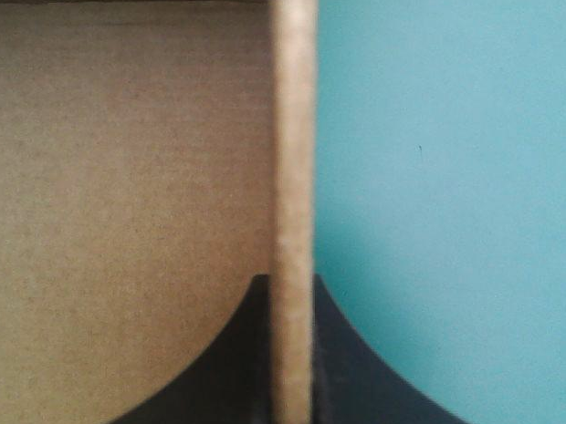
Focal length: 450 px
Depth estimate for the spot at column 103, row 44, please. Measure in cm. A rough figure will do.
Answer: The depth is 14 centimetres.
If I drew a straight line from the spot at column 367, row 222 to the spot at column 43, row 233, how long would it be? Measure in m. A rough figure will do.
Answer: It's about 0.24 metres.
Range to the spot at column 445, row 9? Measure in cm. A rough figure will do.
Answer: About 37 centimetres.
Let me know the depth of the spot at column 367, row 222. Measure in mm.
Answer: 343 millimetres from the camera.
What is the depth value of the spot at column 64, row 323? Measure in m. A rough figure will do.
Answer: About 0.16 metres.
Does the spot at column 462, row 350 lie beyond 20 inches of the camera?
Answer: No
